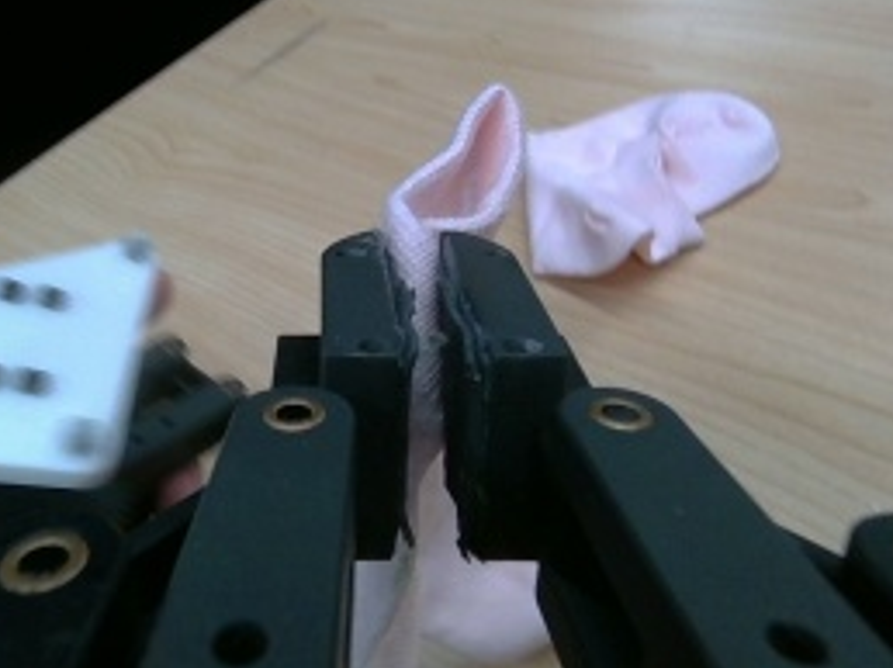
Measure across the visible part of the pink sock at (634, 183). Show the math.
Real size ≈ 10.3 cm
Edge pixels: (528, 205), (776, 155)
Size in the image = √((776 − 528)² + (205 − 155)²) = 253 px
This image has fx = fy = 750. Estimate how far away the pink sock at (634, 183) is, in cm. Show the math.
Distance from the camera = focal length × real size / size in the image = 750 × 10.3 / 253 = 30.5 cm
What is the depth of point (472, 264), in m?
0.098
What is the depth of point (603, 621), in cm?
6.8
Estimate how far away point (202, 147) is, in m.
0.447
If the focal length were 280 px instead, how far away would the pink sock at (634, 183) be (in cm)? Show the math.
Distance from the camera = focal length × real size / size in the image = 280 × 10.3 / 253 = 11.4 cm
